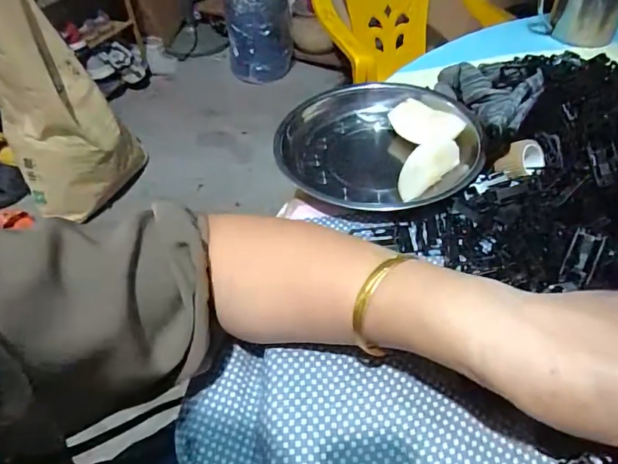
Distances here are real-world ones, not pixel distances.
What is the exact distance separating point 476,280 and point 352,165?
227 mm

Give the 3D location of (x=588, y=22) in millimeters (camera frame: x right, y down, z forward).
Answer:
(380, -285, 568)

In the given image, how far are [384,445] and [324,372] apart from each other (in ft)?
0.184

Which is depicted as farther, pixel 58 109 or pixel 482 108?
pixel 58 109

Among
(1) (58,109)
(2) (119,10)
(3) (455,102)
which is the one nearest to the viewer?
(3) (455,102)

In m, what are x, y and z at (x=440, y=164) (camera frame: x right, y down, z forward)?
(0.116, -0.060, 0.381)

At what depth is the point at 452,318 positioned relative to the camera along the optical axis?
0.656 ft

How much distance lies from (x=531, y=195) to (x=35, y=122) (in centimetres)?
144.3

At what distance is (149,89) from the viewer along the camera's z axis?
2.271 meters

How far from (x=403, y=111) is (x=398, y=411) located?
0.279 meters

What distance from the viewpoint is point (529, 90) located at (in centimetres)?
36.4

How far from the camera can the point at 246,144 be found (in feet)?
6.350

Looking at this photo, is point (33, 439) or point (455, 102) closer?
point (33, 439)

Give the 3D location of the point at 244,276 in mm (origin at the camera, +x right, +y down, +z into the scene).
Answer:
(-37, 26, 270)

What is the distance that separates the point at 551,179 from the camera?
1.119 ft

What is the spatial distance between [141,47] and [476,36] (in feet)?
7.386

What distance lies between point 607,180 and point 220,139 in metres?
1.803

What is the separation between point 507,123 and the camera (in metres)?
0.345

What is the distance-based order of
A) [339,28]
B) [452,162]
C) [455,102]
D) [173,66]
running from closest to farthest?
[452,162] → [455,102] → [339,28] → [173,66]

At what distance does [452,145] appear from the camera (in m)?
0.387

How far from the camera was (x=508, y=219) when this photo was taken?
1.079ft

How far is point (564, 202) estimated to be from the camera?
0.324m

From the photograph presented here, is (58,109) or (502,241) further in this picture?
(58,109)
